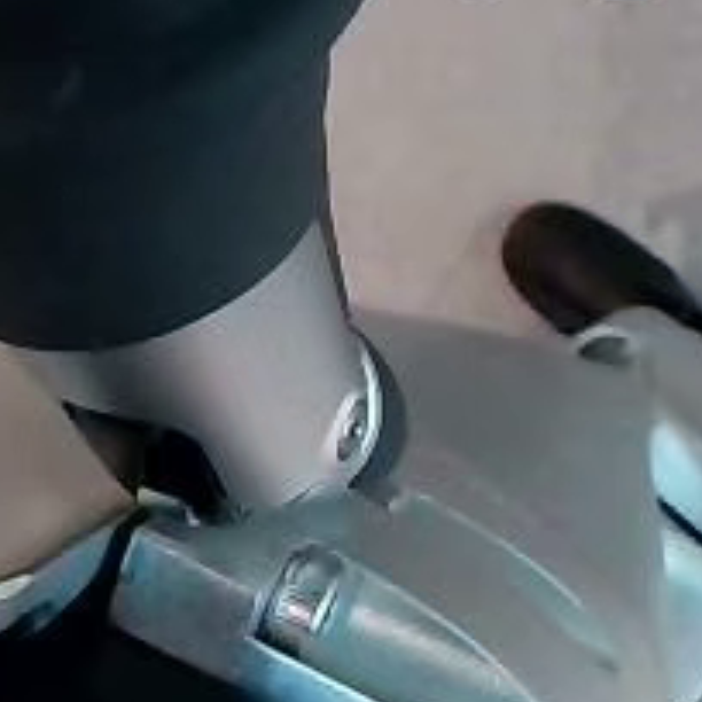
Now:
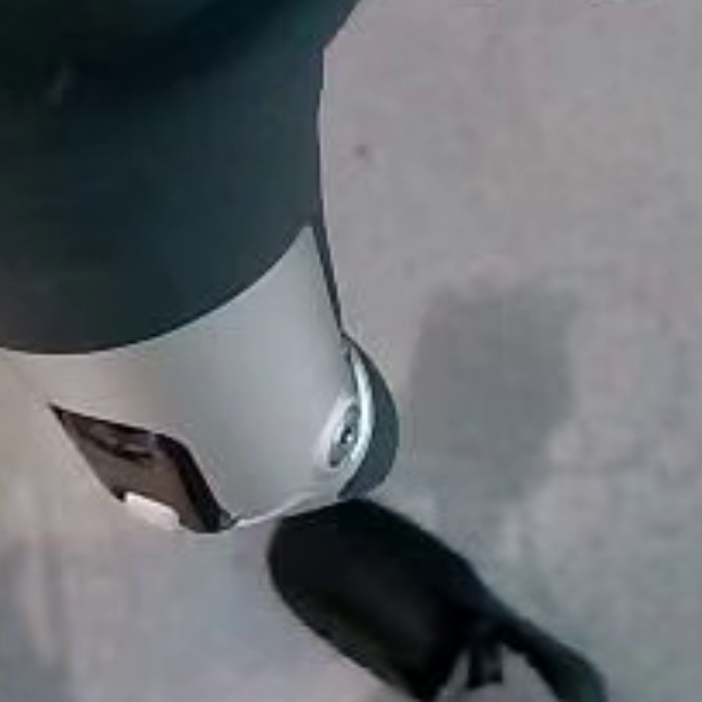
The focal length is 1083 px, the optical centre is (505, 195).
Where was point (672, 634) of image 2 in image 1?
out of view
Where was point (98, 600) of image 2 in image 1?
[361, 281]
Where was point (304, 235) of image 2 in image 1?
on the gripper
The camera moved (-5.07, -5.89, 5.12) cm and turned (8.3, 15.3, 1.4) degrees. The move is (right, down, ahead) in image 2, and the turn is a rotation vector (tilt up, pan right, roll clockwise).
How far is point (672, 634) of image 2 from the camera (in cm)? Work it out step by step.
Match in image 1: out of view, so can't triangulate
Estimated depth ≈ 58.0 cm
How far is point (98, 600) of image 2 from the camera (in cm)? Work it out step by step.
Match in image 1: (361, 281)
Lens distortion: small
With the camera's turn undone = (361, 281) rotated by (-8.3, -15.3, -1.4) degrees = (45, 463)
Shift in y = 463 - 600 = -137 px
Pixels from centre = 463 - 195 = 268 px
Depth = (focal length × move down - pixels from centre × move ahead) / shift = (1083 × (-5.89) - 268 × 5.12) / (-137) = (-6378.87 - 1372.16) / (-137) = -7751.03 / (-137) = 56.6 cm
